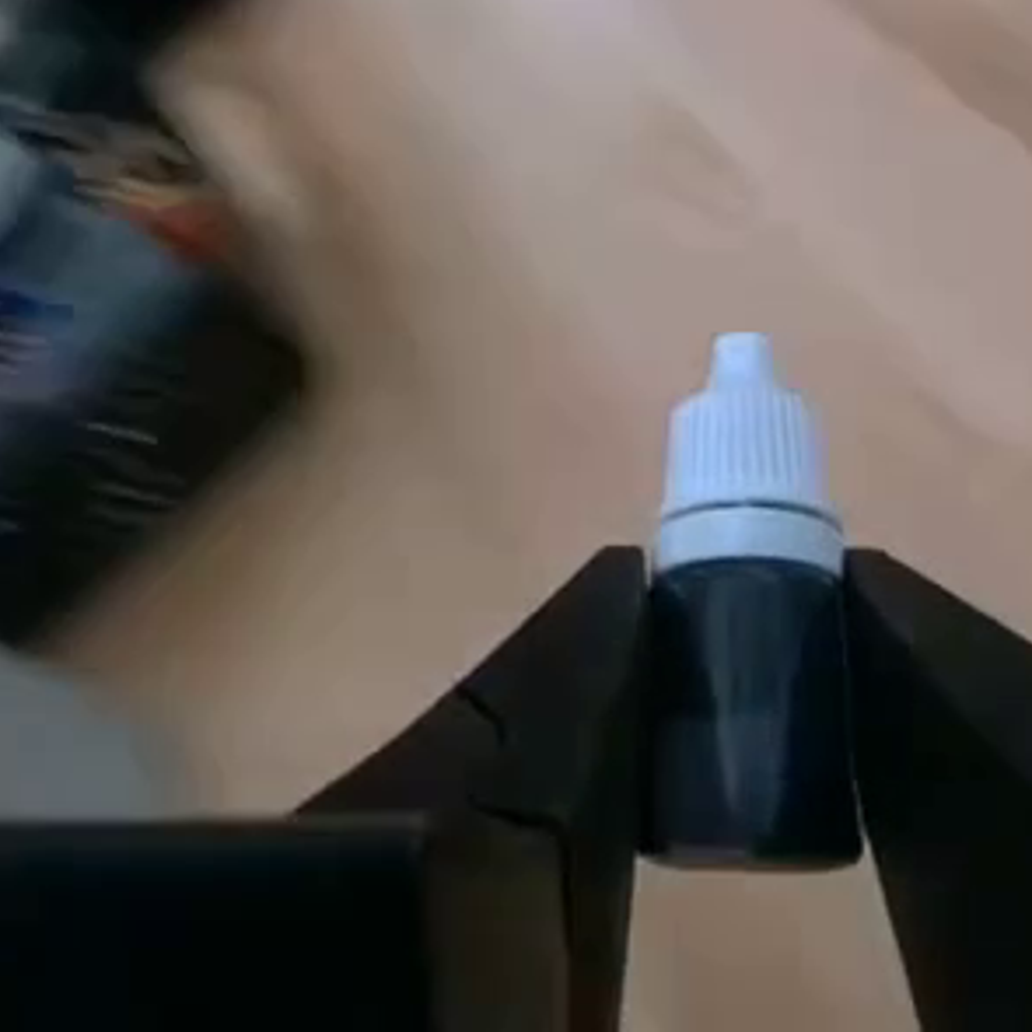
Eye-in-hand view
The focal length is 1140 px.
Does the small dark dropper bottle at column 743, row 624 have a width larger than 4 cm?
no

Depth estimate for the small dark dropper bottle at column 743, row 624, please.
9.5 cm

